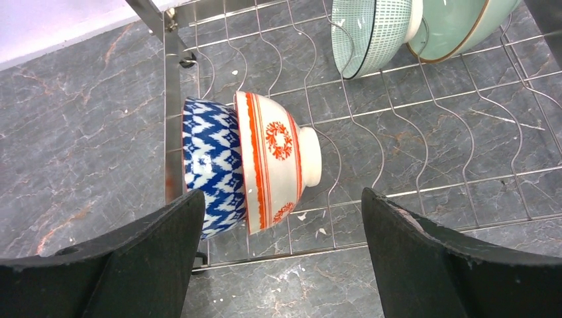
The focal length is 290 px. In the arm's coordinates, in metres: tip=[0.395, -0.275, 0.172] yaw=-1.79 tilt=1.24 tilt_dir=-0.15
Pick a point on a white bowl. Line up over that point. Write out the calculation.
White bowl: pixel (281, 155)
Where the gripper would land: (310, 229)
Gap right in the picture ≈ -0.004 m
Gap up in the picture ≈ 0.032 m
Picture right, in the arm's axes = (cos(yaw), sin(yaw)) = (cos(-1.79), sin(-1.79)) = (-0.217, -0.976)
Picture up, in the arm's axes = (-sin(yaw), cos(yaw)) = (0.976, -0.217)
Move = gap right * picture right + gap up * picture up = -0.004 * (-0.217, -0.976) + 0.032 * (0.976, -0.217) = (0.032, -0.003) m
New position = tip + move = (0.395, -0.275) + (0.032, -0.003) = (0.427, -0.278) m
Distance to move = sqrt(0.032^2 + (-0.003)^2) = 0.032 m
Lined up before the move (within 0.02 m)? 0.032 >= 0.02, so no
